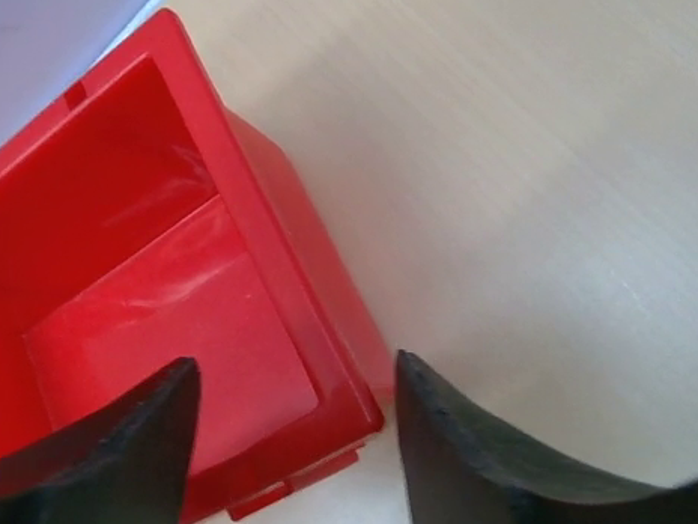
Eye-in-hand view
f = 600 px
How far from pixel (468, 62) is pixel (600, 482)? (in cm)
17.1
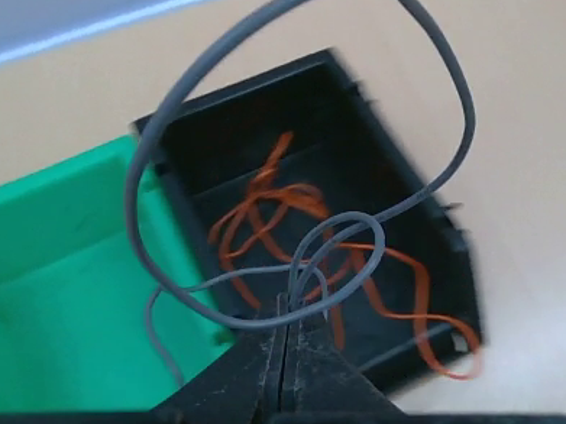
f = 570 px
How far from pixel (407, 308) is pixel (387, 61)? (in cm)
18.6
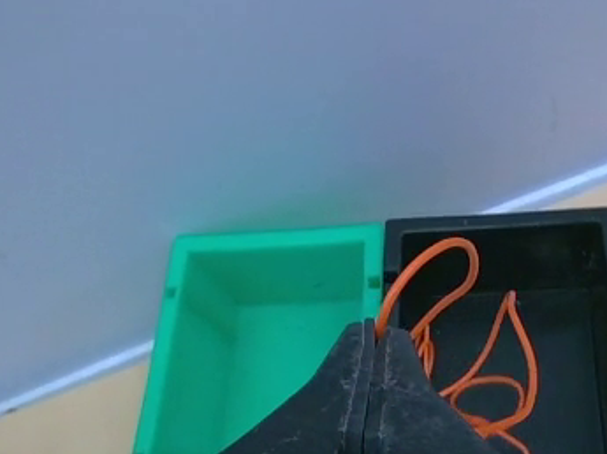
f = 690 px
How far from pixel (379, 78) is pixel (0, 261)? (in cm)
20.4
